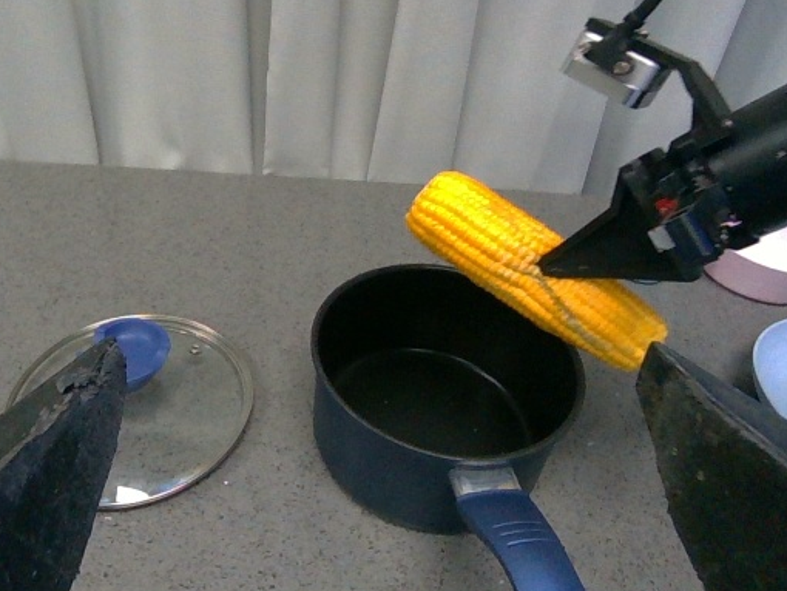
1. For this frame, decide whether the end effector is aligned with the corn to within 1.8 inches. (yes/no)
no
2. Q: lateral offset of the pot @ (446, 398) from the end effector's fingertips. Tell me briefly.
Just about 3.3 inches to the right.
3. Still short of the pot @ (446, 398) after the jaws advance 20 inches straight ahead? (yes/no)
no
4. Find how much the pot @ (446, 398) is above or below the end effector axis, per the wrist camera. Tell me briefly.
Go 10.0 inches down.
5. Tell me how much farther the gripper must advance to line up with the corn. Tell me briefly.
Roughly 8.7 inches.
